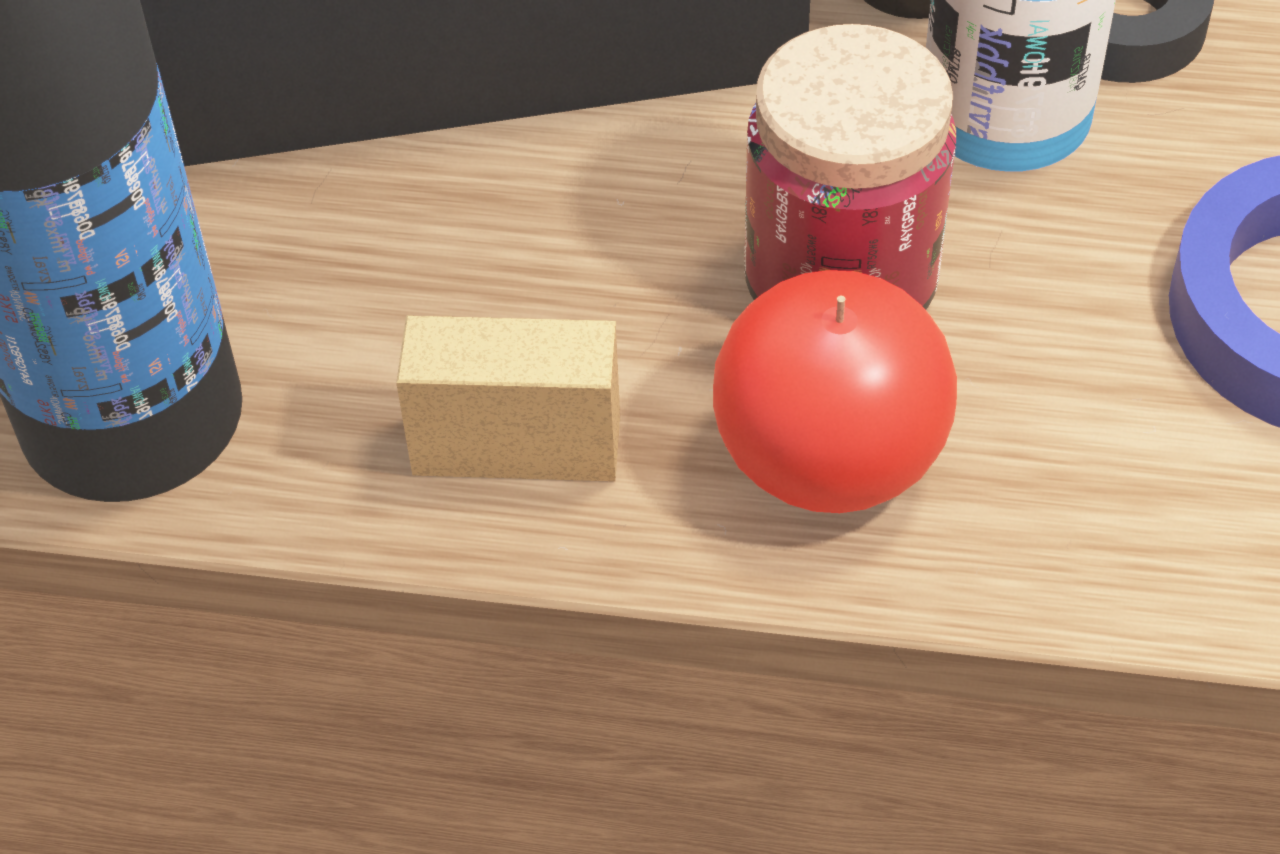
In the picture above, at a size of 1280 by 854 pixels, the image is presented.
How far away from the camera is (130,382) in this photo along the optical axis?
71.3 cm

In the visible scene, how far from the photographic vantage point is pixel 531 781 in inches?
62.99

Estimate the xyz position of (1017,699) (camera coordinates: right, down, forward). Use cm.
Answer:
(12.0, 8.7, 73.6)

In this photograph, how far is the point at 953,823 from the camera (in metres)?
1.57

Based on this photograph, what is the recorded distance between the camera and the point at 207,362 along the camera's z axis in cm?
73.8

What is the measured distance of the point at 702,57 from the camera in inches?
33.53

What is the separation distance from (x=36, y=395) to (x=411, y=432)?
0.12 meters

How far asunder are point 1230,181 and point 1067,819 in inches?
33.63

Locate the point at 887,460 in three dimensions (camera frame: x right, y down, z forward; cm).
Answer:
(7.6, 1.0, 70.6)

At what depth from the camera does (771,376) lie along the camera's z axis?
0.70 metres

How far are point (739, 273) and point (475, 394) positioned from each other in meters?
0.13

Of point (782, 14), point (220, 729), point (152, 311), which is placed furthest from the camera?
point (220, 729)

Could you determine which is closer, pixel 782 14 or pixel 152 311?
pixel 152 311

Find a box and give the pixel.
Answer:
[510,397]

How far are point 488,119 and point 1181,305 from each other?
262 millimetres

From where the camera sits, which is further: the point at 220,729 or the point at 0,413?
the point at 220,729

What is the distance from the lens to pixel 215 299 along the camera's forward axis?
29.11 inches

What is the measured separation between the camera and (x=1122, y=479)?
75.5cm
